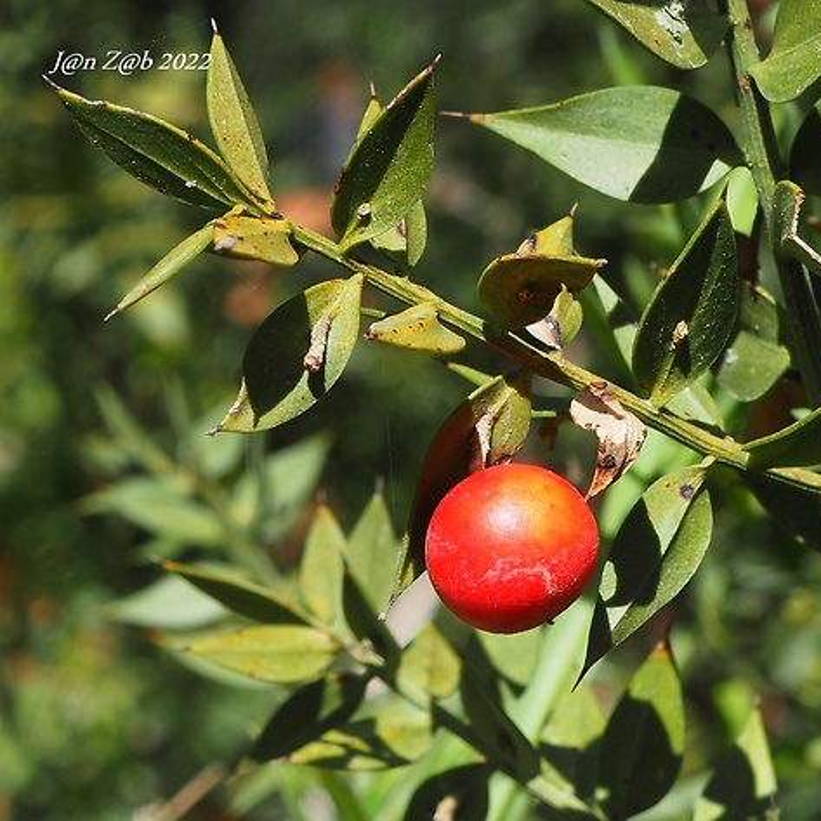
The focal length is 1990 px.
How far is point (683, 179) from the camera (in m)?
0.153
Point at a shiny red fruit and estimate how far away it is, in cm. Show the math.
Position in the image: (511, 547)
Endpoints: (434, 589), (585, 505)
Apparent size = √((585 - 434)² + (589 - 505)²) = 173 px
True size ≈ 1.1 cm
Distance = focal length · true size / apparent size = 1990 · 1.1 / 173 = 12.7 cm
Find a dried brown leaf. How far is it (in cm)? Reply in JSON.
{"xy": [608, 433], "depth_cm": 13.5}
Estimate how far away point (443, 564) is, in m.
0.133
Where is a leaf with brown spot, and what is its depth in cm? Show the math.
Position in the image: (466, 455)
Endpoints: (393, 596), (521, 372)
Apparent size = √((521 - 393)² + (596 - 372)²) = 258 px
True size ≈ 1.8 cm
Distance = focal length · true size / apparent size = 1990 · 1.8 / 258 = 13.9 cm
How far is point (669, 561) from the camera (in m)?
0.139
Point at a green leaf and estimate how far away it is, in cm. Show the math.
Position in the image: (627, 141)
Endpoints: (467, 117), (742, 158)
Apparent size = √((742 - 467)² + (158 - 117)²) = 278 px
True size ≈ 2.1 cm
Distance = focal length · true size / apparent size = 1990 · 2.1 / 278 = 15.0 cm
